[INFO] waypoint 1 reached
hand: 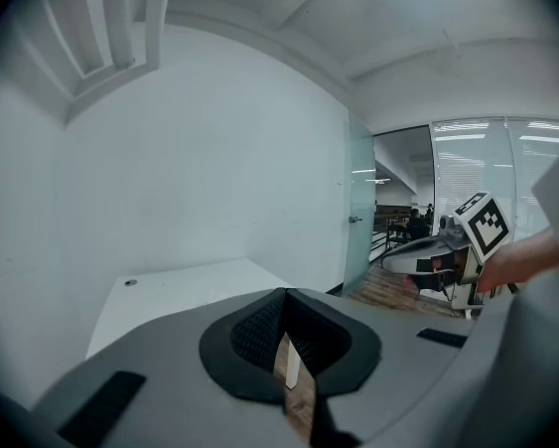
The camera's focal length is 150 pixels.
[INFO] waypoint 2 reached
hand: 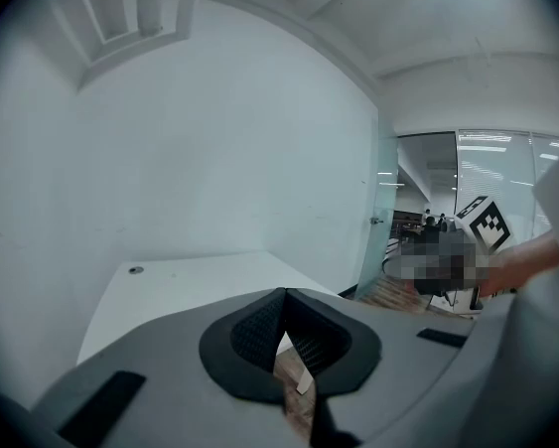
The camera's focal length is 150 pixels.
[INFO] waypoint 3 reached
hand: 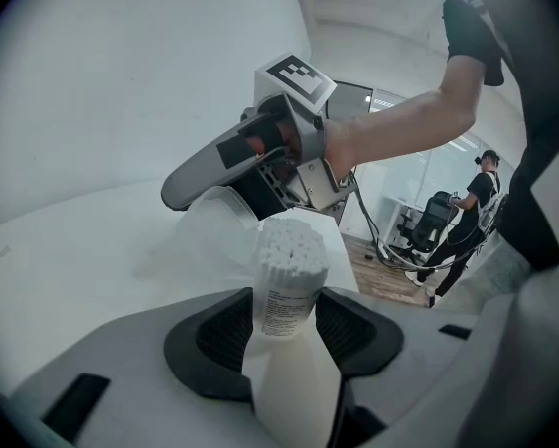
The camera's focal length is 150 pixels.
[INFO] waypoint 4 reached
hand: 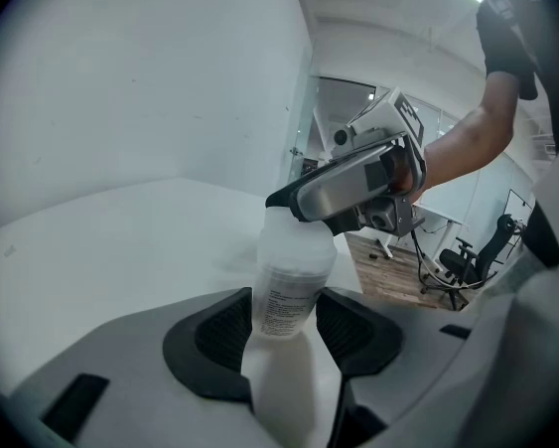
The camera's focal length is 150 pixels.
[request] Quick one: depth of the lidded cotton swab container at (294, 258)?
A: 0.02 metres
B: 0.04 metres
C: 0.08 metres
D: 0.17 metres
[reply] C: 0.08 metres
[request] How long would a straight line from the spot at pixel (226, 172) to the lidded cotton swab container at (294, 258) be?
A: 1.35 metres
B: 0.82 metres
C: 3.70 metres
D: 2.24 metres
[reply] B: 0.82 metres
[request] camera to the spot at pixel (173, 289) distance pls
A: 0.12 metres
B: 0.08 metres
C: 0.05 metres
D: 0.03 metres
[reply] A: 0.12 metres
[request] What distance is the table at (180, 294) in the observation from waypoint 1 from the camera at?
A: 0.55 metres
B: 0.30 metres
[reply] A: 0.55 metres
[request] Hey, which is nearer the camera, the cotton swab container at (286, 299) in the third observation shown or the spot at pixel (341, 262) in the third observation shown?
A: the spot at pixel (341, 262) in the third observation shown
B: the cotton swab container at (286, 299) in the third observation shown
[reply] B: the cotton swab container at (286, 299) in the third observation shown
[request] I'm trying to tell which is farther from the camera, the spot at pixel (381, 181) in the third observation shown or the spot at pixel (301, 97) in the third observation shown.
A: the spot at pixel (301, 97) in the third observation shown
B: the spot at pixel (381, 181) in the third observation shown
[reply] B: the spot at pixel (381, 181) in the third observation shown
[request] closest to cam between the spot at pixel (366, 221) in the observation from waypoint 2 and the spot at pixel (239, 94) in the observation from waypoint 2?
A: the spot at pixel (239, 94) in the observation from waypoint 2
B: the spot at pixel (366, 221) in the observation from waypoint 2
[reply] A: the spot at pixel (239, 94) in the observation from waypoint 2
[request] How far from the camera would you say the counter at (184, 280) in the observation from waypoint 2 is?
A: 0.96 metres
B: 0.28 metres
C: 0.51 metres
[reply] C: 0.51 metres
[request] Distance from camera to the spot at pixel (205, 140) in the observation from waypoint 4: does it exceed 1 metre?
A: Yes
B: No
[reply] B: No
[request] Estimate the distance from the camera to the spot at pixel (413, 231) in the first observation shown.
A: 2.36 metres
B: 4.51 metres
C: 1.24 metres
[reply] A: 2.36 metres
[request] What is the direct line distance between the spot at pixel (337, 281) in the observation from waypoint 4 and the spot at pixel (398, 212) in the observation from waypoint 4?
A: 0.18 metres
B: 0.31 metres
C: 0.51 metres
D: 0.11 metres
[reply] D: 0.11 metres
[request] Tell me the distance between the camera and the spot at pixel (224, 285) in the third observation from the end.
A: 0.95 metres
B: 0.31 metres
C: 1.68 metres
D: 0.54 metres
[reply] D: 0.54 metres
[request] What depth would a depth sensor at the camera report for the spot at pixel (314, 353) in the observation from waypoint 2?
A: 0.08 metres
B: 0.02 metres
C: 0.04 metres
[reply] A: 0.08 metres
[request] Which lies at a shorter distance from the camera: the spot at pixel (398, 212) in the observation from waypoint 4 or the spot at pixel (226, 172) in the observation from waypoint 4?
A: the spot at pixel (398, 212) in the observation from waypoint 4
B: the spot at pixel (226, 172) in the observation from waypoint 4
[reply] A: the spot at pixel (398, 212) in the observation from waypoint 4
